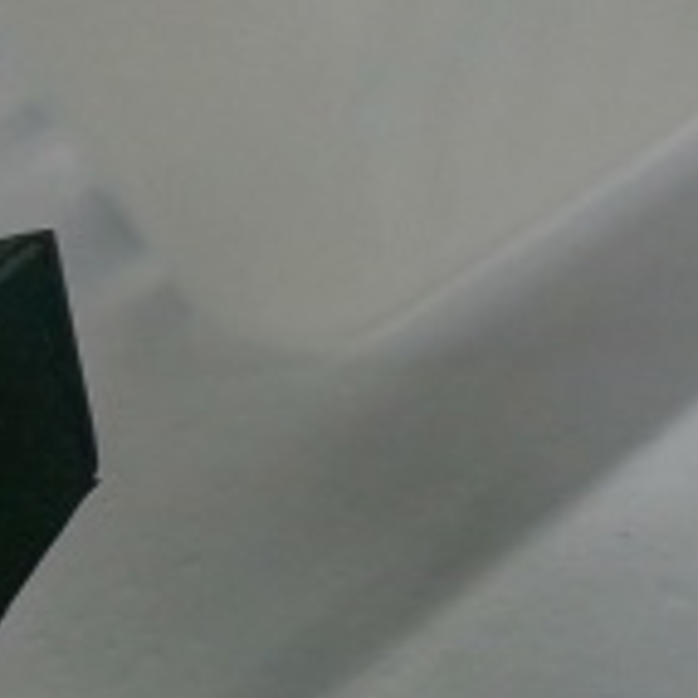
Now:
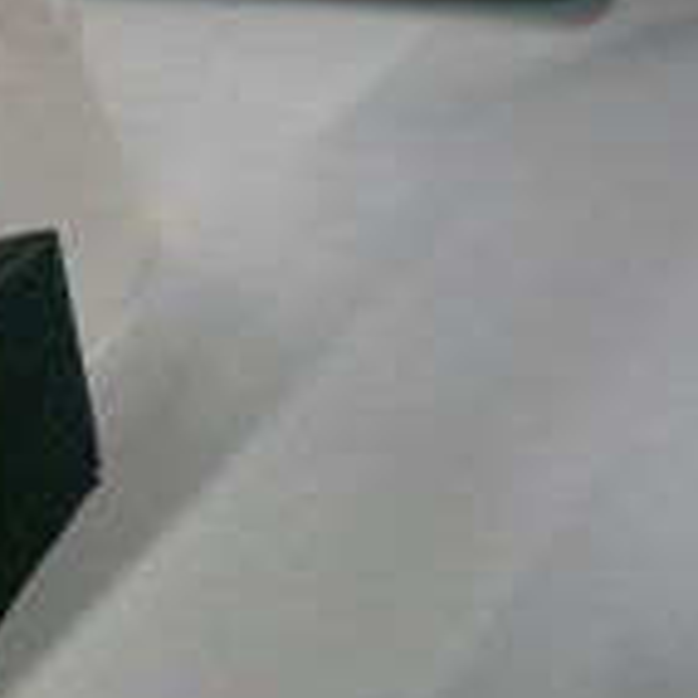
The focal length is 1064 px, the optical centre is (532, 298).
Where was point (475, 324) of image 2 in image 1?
out of view
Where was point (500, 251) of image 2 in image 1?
out of view
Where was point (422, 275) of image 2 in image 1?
out of view
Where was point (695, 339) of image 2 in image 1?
out of view
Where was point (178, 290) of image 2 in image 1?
out of view
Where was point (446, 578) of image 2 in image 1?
out of view
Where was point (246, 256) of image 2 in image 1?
out of view
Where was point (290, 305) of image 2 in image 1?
out of view
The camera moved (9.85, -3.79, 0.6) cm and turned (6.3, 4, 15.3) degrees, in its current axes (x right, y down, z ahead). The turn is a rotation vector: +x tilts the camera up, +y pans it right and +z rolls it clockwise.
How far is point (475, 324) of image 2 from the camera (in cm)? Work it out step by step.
Match in image 1: out of view, so can't triangulate
Depth by eye ~ 18.2 cm
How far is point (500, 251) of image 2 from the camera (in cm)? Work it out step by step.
Match in image 1: out of view, so can't triangulate
Depth by eye ~ 19.1 cm
